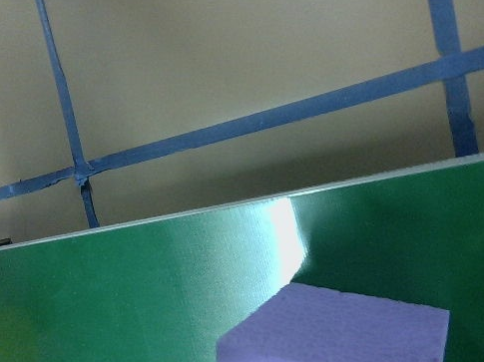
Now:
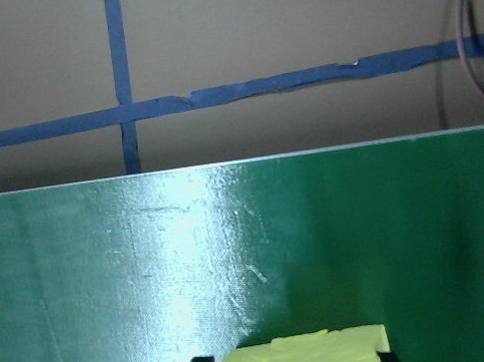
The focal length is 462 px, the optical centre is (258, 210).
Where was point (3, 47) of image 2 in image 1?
[273, 9]
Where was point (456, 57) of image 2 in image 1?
out of view
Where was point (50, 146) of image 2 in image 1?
[342, 118]
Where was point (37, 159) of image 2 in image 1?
[325, 135]
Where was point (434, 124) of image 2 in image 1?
out of view
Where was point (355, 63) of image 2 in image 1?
out of view
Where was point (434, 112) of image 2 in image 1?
out of view
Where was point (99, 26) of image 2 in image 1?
out of view
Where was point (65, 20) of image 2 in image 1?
out of view
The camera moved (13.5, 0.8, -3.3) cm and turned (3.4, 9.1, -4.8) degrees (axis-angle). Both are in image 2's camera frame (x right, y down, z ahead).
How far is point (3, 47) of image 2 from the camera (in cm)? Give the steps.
Match in image 1: (273, 9)
Lens distortion: small
Without the rotation = (273, 9) rotated by (-3.4, -9.1, 4.8) degrees = (215, 39)
Disparity in x = 215 - 3 = 212 px
Pixels from centre = 215 - 258 = -43 px
Depth = (focal length · move right - pixels from centre · move ahead) / disparity = (462 · 13.5 - (-43) · (-3.3)) / 212 = (6237 - 141.9) / 212 = 6095.1 / 212 = 28.8 cm
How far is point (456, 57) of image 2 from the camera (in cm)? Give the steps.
Match in image 1: out of view, so can't triangulate
Depth ≈ 21.0 cm
